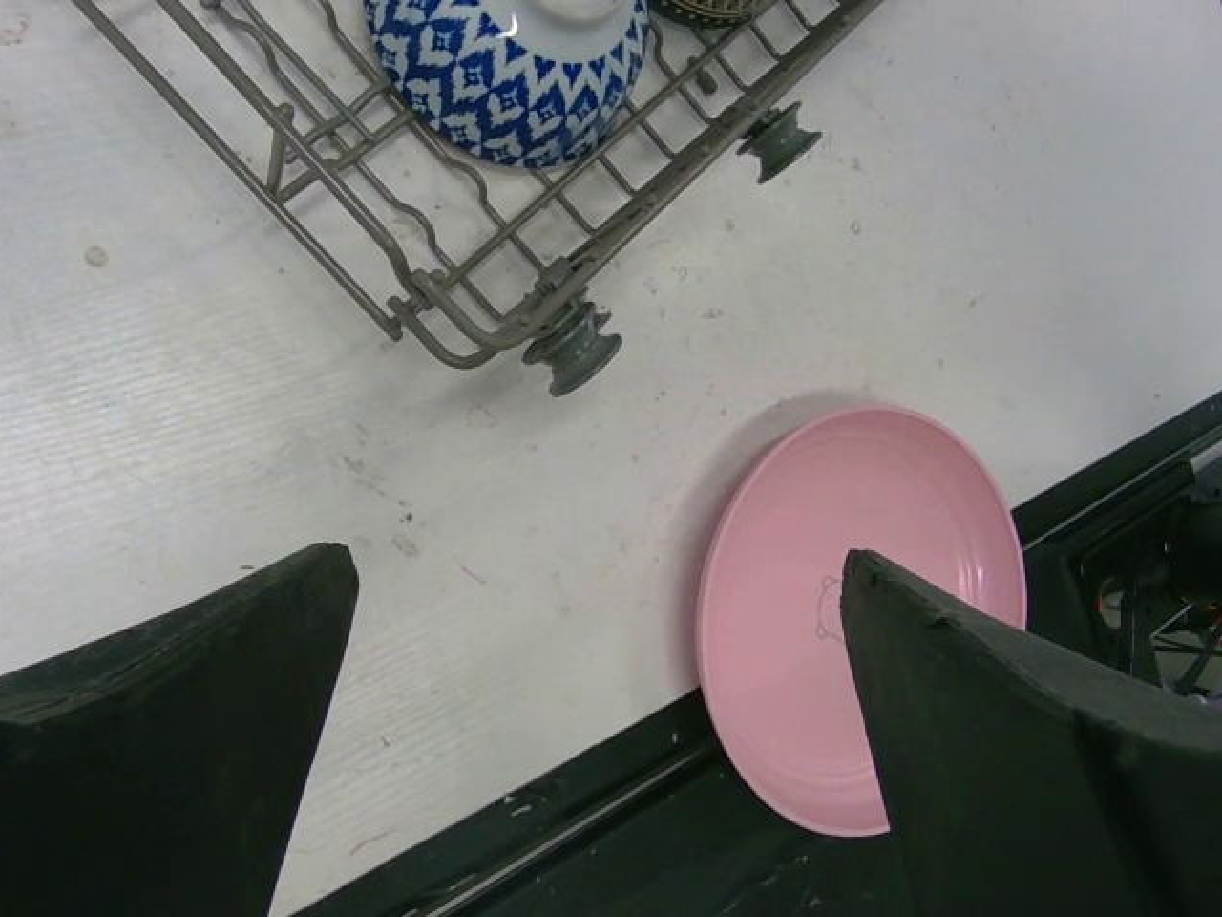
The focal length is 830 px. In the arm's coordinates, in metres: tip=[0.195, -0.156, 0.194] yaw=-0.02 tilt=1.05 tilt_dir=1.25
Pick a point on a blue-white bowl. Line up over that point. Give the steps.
Blue-white bowl: at (512, 71)
Where the gripper would land: (388, 549)
Error right in the image: about 0.028 m
Error up in the image: about 0.172 m
Image right, in the arm's axes = (cos(yaw), sin(yaw)) = (cos(-0.02), sin(-0.02)) = (1.000, -0.020)
Image up, in the arm's axes = (-sin(yaw), cos(yaw)) = (0.020, 1.000)
Move = error right * image right + error up * image up = 0.028 * (1.000, -0.020) + 0.172 * (0.020, 1.000) = (0.031, 0.171) m
Goal = tip + move = (0.195, -0.156) + (0.031, 0.171) = (0.226, 0.015) m
Distance to move = sqrt(0.031^2 + 0.171^2) = 0.174 m
Lined up already (within 0.02 m)? 0.174 >= 0.02, so no
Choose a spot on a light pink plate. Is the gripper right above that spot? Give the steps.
Light pink plate: at (873, 482)
Where the gripper would land: (388, 549)
Error right in the image: about 0.234 m
Error up in the image: about 0.035 m
Image right, in the arm's axes = (cos(yaw), sin(yaw)) = (cos(-0.02), sin(-0.02)) = (1.000, -0.020)
Image up, in the arm's axes = (-sin(yaw), cos(yaw)) = (0.020, 1.000)
Move = error right * image right + error up * image up = 0.234 * (1.000, -0.020) + 0.035 * (0.020, 1.000) = (0.235, 0.030) m
Goal = tip + move = (0.195, -0.156) + (0.235, 0.030) = (0.430, -0.126) m
Distance to move = sqrt(0.235^2 + 0.030^2) = 0.237 m
Lined up (within 0.02 m)? 0.237 >= 0.02, so no
